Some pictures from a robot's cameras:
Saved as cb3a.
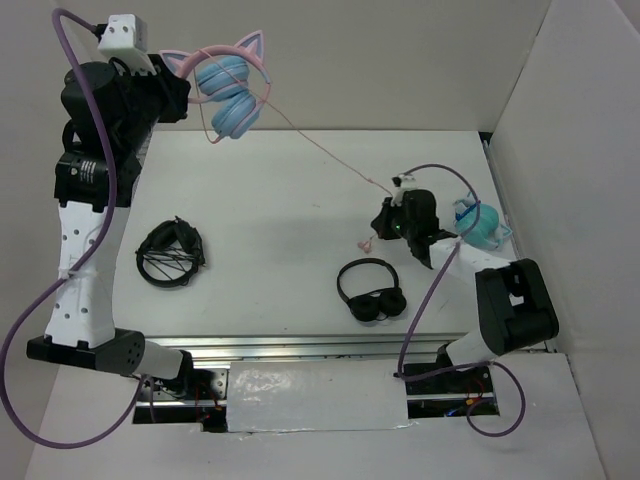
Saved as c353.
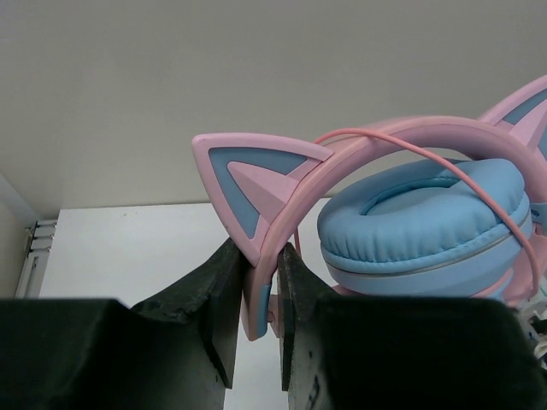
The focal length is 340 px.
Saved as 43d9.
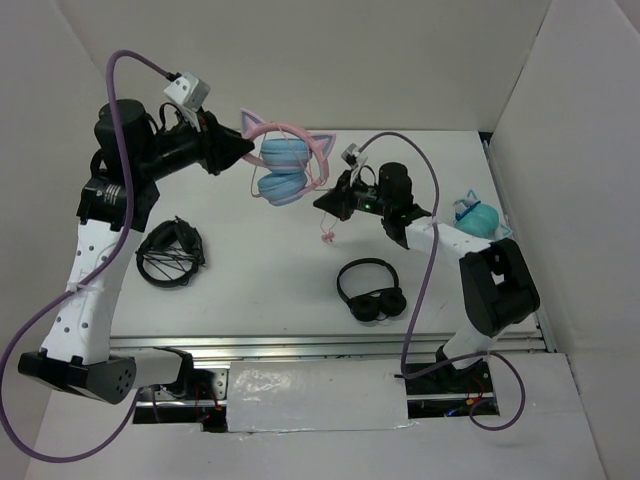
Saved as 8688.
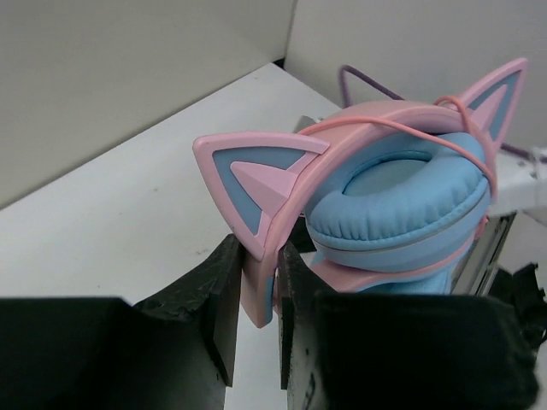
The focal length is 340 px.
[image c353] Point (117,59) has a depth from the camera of forty-eight centimetres.
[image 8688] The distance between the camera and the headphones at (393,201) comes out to thirteen centimetres.
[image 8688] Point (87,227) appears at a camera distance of sixty-one centimetres.
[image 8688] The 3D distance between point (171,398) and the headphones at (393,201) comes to eleven centimetres.
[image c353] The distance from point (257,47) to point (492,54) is forty-two centimetres.
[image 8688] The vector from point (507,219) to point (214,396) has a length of ninety-one centimetres.
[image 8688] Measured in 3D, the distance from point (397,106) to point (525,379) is thirteen centimetres.
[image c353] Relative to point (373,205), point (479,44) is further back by forty-two centimetres.
